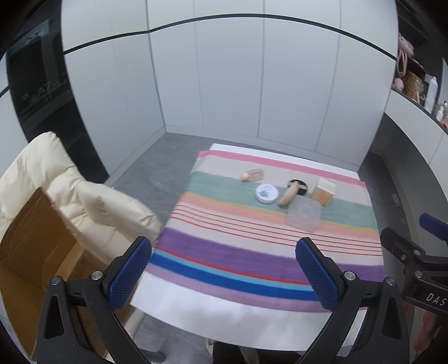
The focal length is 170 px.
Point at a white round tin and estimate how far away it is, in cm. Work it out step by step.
Pixel: (266, 193)
Opposite edges: (254, 193), (279, 193)
Apparent size = 279 - 254 = 25 px
Physical size ≈ 6.1 cm
Depth = focal length × physical size / apparent size = 170 × 6.1 / 25 = 41.5 cm
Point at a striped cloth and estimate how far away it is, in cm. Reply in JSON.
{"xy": [252, 252], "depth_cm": 32.4}
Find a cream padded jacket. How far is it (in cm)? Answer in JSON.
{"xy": [83, 193], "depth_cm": 36.9}
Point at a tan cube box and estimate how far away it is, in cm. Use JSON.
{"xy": [324, 192], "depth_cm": 36.5}
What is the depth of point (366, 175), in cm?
109.6
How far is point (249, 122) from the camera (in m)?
1.206
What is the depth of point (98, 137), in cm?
87.2
